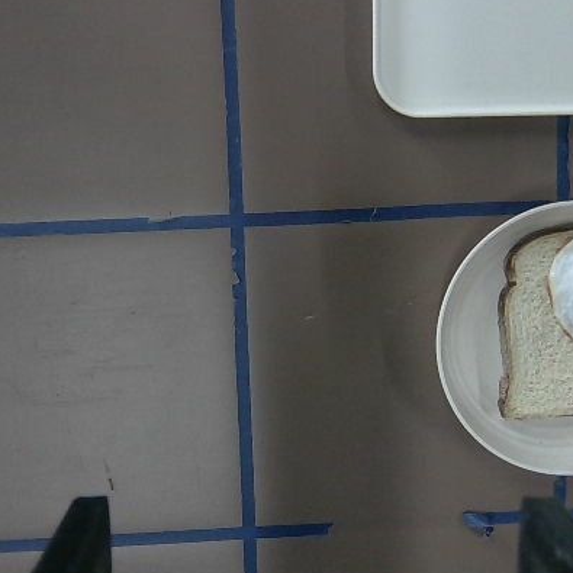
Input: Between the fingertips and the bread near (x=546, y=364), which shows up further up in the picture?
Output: The bread near (x=546, y=364).
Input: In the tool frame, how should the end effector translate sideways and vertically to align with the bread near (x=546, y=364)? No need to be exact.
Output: Right by 194 millimeters, down by 46 millimeters.
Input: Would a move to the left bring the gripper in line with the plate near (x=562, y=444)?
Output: No.
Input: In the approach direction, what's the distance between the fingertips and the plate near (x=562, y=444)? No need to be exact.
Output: About 333 millimeters.
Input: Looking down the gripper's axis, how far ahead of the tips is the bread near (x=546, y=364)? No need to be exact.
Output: About 325 millimeters.
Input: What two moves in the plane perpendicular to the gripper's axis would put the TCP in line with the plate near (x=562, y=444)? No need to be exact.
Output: Right by 212 millimeters, down by 109 millimeters.
